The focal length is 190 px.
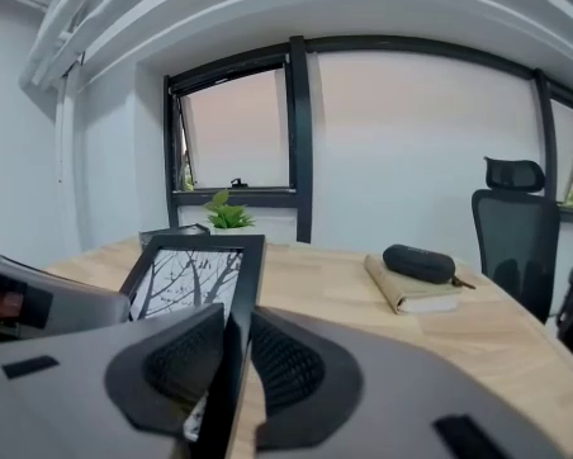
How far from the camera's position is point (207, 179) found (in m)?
1.211

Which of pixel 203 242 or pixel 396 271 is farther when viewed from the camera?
pixel 396 271

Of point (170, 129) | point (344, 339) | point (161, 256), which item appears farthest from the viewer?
point (170, 129)

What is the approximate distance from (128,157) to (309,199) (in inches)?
40.73

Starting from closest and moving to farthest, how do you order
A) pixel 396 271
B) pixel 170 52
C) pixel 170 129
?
pixel 396 271 → pixel 170 52 → pixel 170 129

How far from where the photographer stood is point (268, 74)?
0.915 m

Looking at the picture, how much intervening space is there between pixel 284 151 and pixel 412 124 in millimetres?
707

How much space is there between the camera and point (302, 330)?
0.083 metres

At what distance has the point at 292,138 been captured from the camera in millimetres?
909

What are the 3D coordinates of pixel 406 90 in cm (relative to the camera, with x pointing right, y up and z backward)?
(66.0, 69.5, -81.6)

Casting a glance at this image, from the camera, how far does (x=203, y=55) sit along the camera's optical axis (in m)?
0.778

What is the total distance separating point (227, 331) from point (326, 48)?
4.129ft

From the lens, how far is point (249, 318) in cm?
11.5

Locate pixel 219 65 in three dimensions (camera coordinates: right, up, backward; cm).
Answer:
(-35.0, 97.3, -85.7)

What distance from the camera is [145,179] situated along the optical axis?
897 mm

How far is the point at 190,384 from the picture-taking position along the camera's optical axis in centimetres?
7.0

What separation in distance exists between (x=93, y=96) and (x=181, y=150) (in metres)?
0.874

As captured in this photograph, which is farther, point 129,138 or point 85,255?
point 129,138

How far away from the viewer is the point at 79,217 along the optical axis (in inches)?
38.84

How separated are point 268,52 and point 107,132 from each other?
112.6 centimetres

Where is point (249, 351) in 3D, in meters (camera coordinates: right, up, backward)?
(-0.020, -0.076, -0.107)

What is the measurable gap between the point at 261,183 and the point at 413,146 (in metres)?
0.868

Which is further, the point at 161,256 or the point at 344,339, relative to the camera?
the point at 161,256
